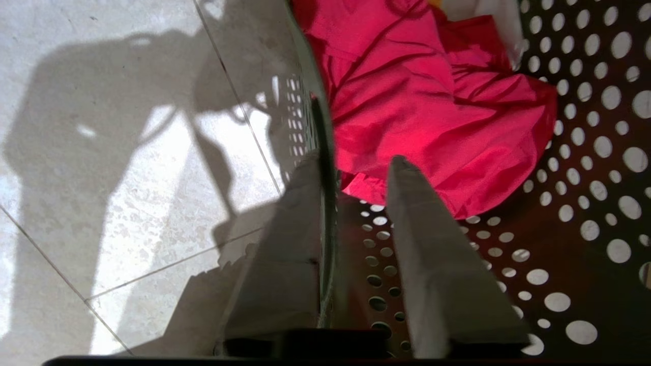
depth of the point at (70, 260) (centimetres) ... 50.1
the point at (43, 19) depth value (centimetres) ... 40.1
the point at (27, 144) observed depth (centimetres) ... 43.7
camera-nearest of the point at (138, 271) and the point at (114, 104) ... point at (114, 104)
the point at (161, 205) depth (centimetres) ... 51.0
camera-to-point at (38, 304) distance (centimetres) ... 50.6
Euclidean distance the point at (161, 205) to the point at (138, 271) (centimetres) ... 12.2
